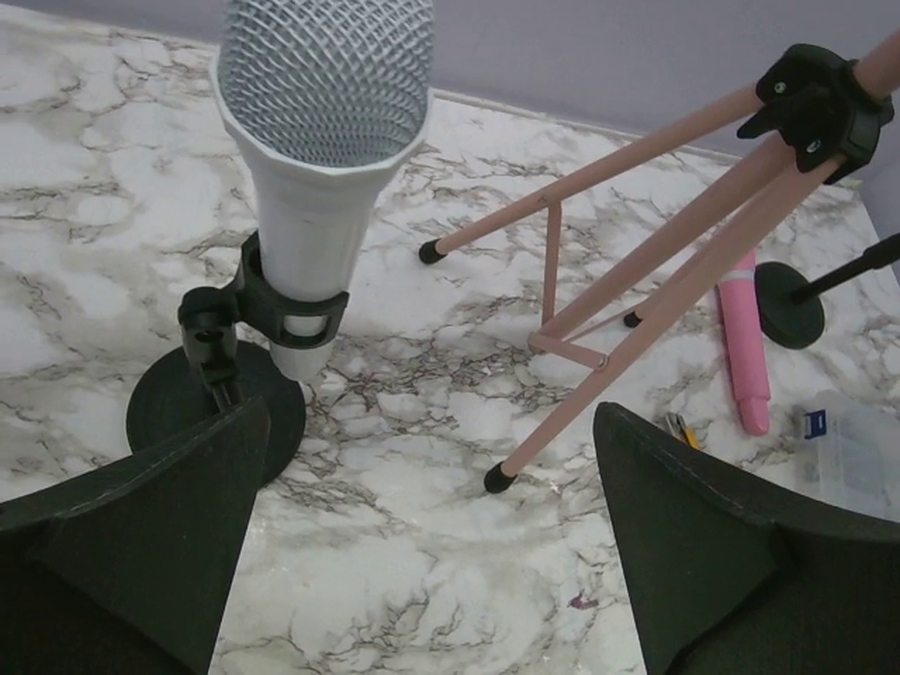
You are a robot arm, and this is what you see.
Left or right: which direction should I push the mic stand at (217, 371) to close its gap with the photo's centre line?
Right.
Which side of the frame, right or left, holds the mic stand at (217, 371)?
Left.
